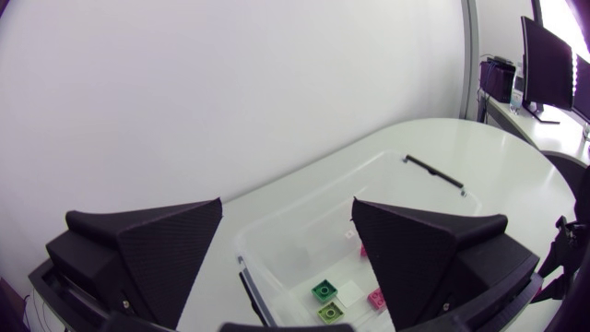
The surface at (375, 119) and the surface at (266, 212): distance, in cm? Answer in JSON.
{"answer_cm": 50.0}
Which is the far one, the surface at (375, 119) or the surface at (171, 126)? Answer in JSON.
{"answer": "surface at (375, 119)"}
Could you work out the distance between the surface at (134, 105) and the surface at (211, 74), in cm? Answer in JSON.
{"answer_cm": 18.7}
